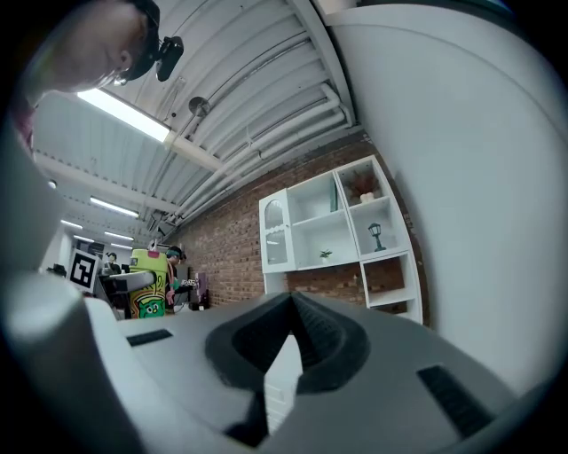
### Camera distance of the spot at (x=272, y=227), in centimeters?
About 107.5cm from the camera.

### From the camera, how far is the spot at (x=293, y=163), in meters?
1.601m.

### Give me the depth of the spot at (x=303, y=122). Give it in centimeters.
It's roughly 110.7cm from the lens.

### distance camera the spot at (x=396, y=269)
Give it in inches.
I'd say 31.6in.

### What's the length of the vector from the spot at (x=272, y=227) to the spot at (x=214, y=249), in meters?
Best guess: 1.491m.

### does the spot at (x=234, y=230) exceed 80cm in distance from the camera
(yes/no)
Yes

